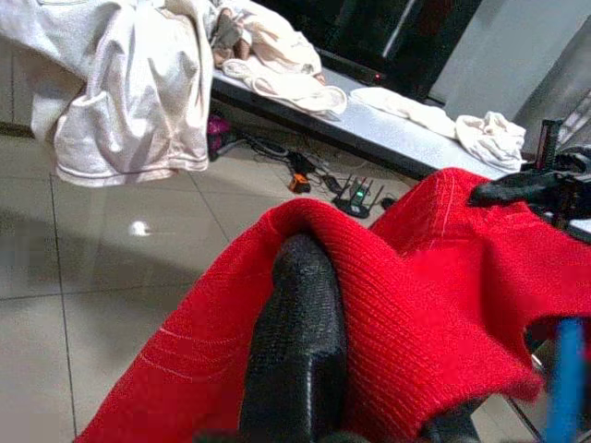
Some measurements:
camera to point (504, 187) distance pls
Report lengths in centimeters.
I'd estimate 29.5 cm.
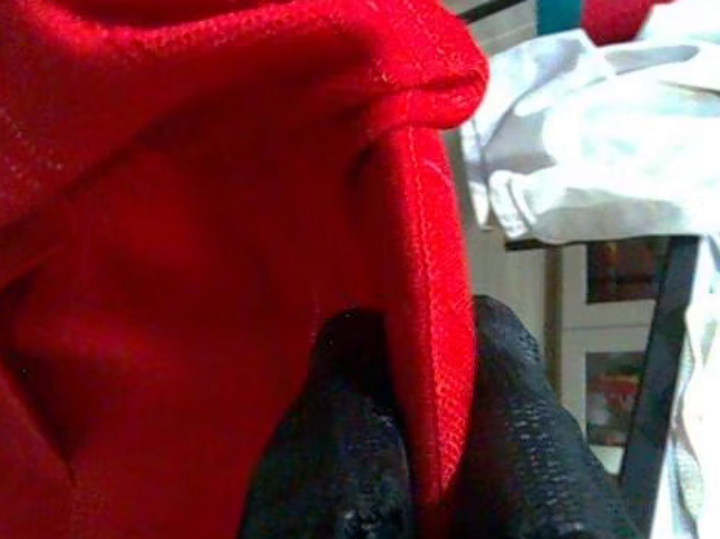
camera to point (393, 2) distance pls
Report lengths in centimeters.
I'd estimate 7.0 cm.
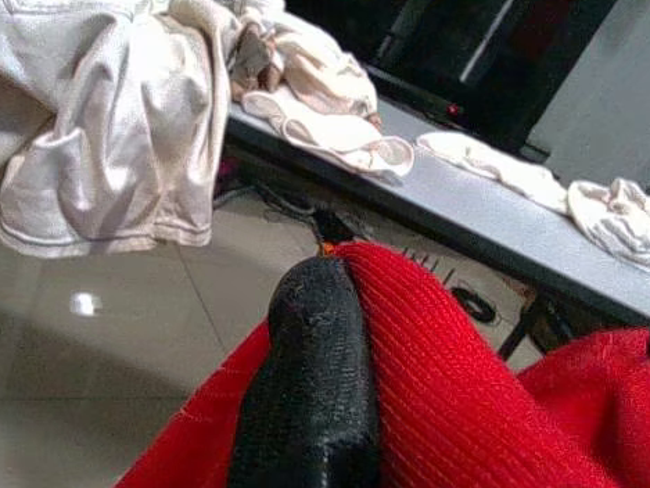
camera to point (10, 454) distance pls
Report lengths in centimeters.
I'd estimate 86.5 cm.
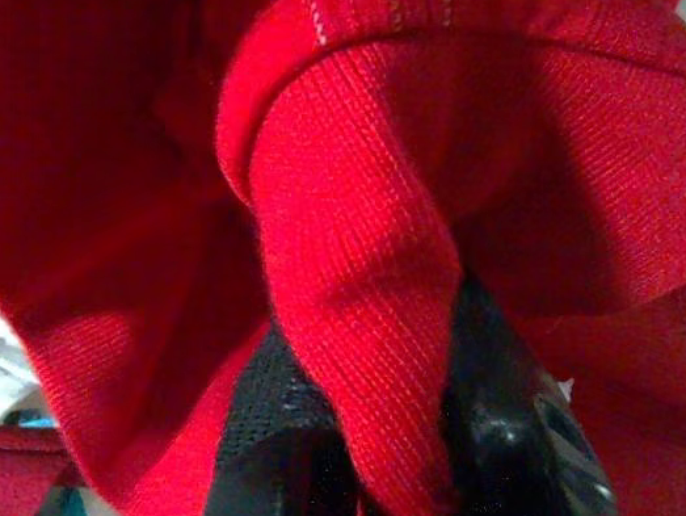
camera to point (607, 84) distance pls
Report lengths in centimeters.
I'd estimate 6.6 cm.
